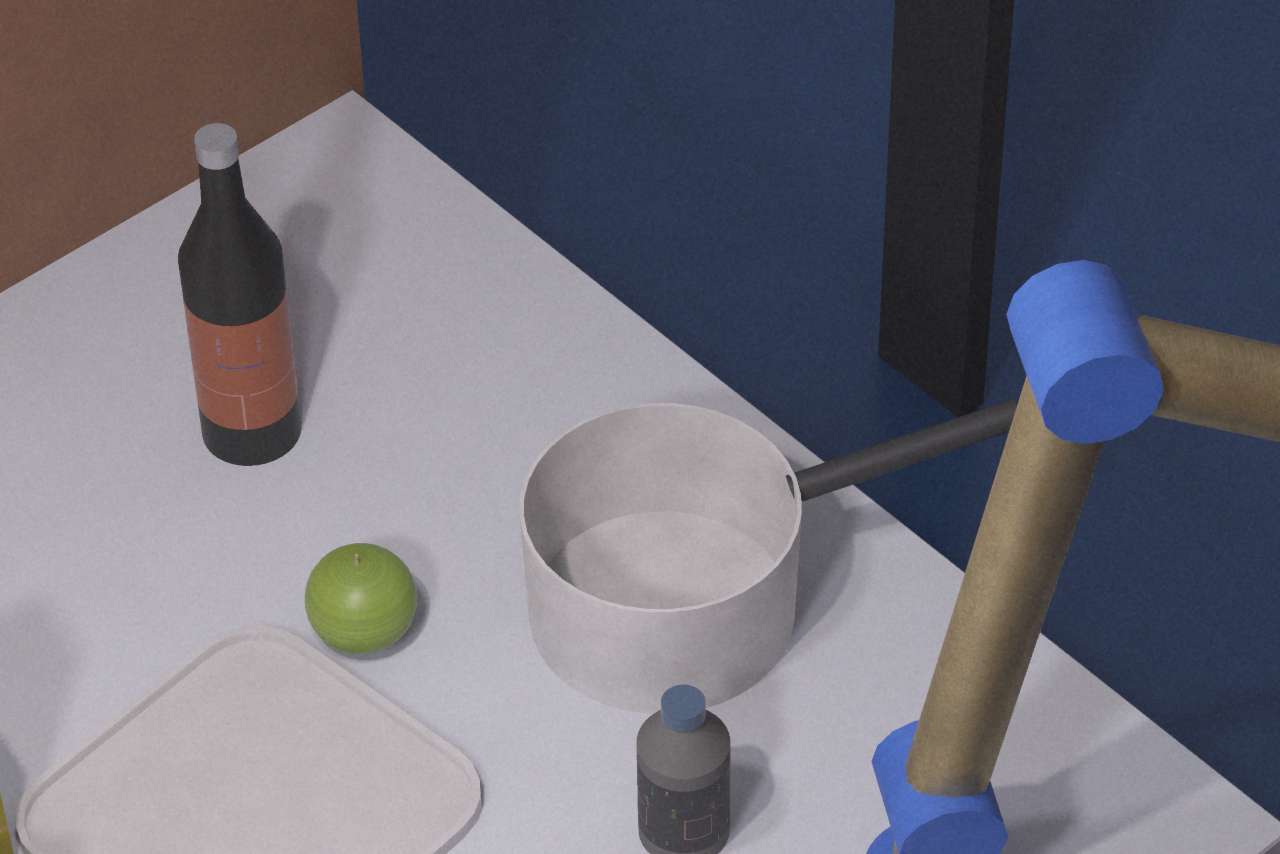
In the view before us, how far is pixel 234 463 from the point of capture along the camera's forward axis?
2911 mm

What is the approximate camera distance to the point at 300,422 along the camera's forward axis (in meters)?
2.93

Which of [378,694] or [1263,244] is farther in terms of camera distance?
[1263,244]

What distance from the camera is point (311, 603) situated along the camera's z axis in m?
2.75

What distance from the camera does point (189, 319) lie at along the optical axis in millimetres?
2823

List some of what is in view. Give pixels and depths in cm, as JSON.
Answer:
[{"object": "bottle", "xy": [683, 776], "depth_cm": 257.8}]

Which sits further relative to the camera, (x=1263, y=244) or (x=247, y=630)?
(x=1263, y=244)

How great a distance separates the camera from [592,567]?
2.83 metres

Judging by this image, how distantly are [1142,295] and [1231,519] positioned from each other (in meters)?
0.34

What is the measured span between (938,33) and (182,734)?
1.38 m

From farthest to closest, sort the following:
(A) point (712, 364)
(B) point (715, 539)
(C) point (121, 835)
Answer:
(A) point (712, 364) > (B) point (715, 539) > (C) point (121, 835)

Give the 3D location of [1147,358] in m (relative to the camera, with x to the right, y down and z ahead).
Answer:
(0.292, -0.039, 2.218)

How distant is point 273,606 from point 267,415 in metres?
0.15

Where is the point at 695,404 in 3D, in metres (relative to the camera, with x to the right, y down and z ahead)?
(0.043, -0.017, 2.950)

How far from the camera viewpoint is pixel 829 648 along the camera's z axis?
9.125ft

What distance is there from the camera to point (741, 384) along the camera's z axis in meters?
4.18

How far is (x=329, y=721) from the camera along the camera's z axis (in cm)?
273.7

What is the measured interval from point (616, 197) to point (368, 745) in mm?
1744
